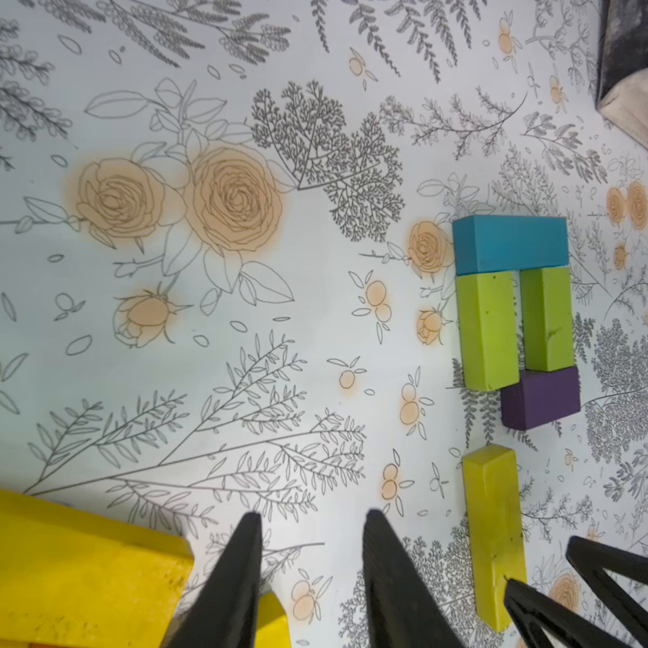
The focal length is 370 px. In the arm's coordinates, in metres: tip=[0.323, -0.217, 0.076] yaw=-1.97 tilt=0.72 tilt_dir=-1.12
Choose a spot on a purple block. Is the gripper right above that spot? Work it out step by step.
Purple block: at (541, 399)
Going straight down, the gripper lands at: (234, 465)
Error right in the image ≈ 0.182 m
Error up in the image ≈ 0.013 m
Image right, in the arm's axes = (cos(yaw), sin(yaw)) = (cos(-1.97), sin(-1.97)) = (-0.389, -0.921)
Image up, in the arm's axes = (-sin(yaw), cos(yaw)) = (0.921, -0.389)
Move = error right * image right + error up * image up = 0.182 * (-0.389, -0.921) + 0.013 * (0.921, -0.389) = (-0.059, -0.173) m
Goal = tip + move = (0.323, -0.217) + (-0.059, -0.173) = (0.264, -0.390) m
Length of the move = sqrt((-0.059)^2 + (-0.173)^2) = 0.183 m
Lined up (within 0.02 m)? 0.183 >= 0.02, so no
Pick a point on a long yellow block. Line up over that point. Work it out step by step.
Long yellow block: at (491, 464)
Going straight down, the gripper lands at: (234, 465)
Error right in the image ≈ 0.139 m
Error up in the image ≈ -0.017 m
Image right, in the arm's axes = (cos(yaw), sin(yaw)) = (cos(-1.97), sin(-1.97)) = (-0.389, -0.921)
Image up, in the arm's axes = (-sin(yaw), cos(yaw)) = (0.921, -0.389)
Move = error right * image right + error up * image up = 0.139 * (-0.389, -0.921) + (-0.017) * (0.921, -0.389) = (-0.070, -0.121) m
Goal = tip + move = (0.323, -0.217) + (-0.070, -0.121) = (0.253, -0.338) m
Length of the move = sqrt((-0.070)^2 + (-0.121)^2) = 0.140 m
Lined up before the move (within 0.02 m)? 0.140 >= 0.02, so no
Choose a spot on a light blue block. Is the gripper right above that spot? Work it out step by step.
Light blue block: at (498, 244)
Going straight down, the gripper lands at: (234, 465)
Error right in the image ≈ 0.142 m
Error up in the image ≈ 0.095 m
Image right, in the arm's axes = (cos(yaw), sin(yaw)) = (cos(-1.97), sin(-1.97)) = (-0.389, -0.921)
Image up, in the arm's axes = (-sin(yaw), cos(yaw)) = (0.921, -0.389)
Move = error right * image right + error up * image up = 0.142 * (-0.389, -0.921) + 0.095 * (0.921, -0.389) = (0.032, -0.168) m
Goal = tip + move = (0.323, -0.217) + (0.032, -0.168) = (0.355, -0.385) m
Length of the move = sqrt(0.032^2 + (-0.168)^2) = 0.171 m
Lined up (within 0.02 m)? 0.171 >= 0.02, so no
